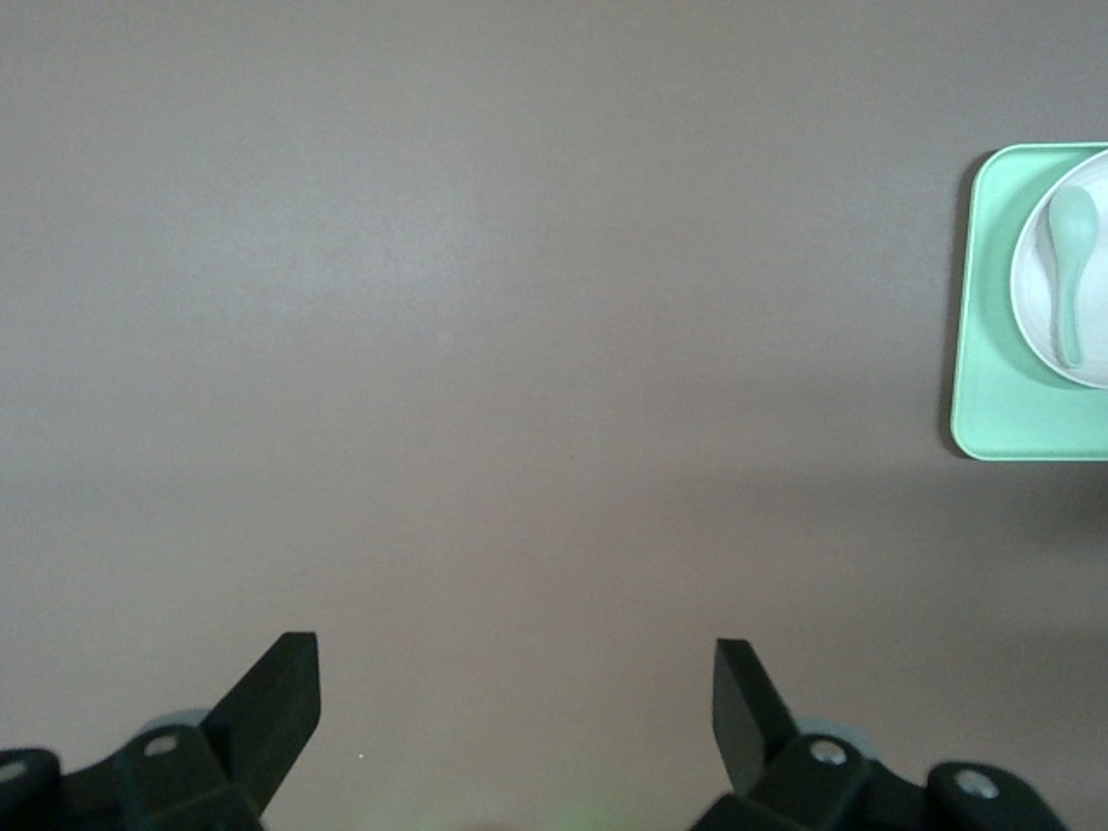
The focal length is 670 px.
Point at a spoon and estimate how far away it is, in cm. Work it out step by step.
Pixel: (1070, 215)
Edge pixels: (1073, 187), (1073, 367)
Size in pixels = 367 - 187 = 180 px
Actual size ≈ 14.6 cm
Distance from the camera = focal length × actual size / size in pixels = 670 × 14.6 / 180 = 54.3 cm
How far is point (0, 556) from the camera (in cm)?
65.7
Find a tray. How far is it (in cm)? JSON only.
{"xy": [1017, 411], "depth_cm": 58.6}
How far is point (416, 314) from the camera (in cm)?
60.2
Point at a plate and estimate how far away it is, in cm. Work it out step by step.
Pixel: (1032, 260)
Edge pixels: (1058, 180), (1058, 373)
Size in pixels = 373 - 180 = 193 px
Actual size ≈ 15.7 cm
Distance from the camera = focal length × actual size / size in pixels = 670 × 15.7 / 193 = 54.5 cm
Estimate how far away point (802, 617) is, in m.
0.629
